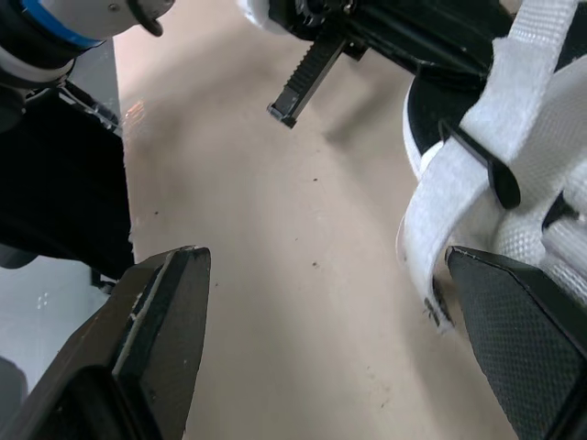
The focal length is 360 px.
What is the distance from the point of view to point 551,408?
62mm

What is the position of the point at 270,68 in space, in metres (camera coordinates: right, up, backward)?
(-0.015, 0.099, -0.228)

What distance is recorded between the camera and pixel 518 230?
0.094 m

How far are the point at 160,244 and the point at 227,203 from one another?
5.1 centimetres

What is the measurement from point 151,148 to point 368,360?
0.202 metres

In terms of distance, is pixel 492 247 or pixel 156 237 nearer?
pixel 492 247

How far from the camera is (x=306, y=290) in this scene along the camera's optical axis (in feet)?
0.546

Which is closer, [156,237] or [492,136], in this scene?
[492,136]

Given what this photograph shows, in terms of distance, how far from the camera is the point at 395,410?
0.438 feet

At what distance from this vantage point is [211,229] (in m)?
0.205

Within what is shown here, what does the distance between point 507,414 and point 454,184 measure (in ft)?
0.178

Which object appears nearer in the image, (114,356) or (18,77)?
(114,356)

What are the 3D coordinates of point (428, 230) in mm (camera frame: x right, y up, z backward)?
(37, -2, -98)

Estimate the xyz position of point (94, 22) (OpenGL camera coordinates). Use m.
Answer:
(-0.105, 0.106, -0.187)

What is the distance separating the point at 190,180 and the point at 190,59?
4.29 inches

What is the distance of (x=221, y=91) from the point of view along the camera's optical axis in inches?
9.58

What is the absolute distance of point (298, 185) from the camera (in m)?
0.188

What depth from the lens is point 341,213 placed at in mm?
172

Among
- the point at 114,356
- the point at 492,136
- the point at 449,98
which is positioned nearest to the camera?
the point at 114,356

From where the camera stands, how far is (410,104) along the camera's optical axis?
139mm

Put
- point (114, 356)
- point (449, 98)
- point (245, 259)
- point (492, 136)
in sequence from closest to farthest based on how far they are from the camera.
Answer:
point (114, 356), point (492, 136), point (449, 98), point (245, 259)

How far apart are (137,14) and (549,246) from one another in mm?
210

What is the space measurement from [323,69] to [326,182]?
54 mm
